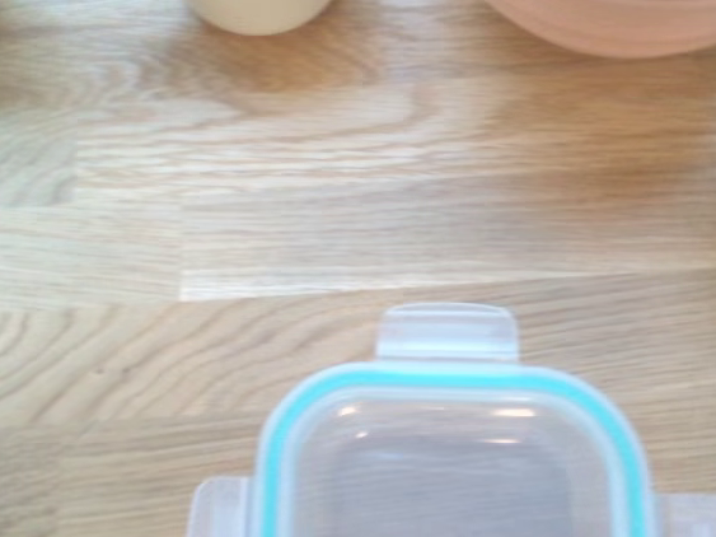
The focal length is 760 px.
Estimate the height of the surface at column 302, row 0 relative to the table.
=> 2.2 cm.
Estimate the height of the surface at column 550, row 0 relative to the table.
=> 7.3 cm.
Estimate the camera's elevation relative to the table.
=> 32.6 cm.
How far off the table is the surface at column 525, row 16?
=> 5.5 cm.
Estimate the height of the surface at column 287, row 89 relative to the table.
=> 0.0 cm.
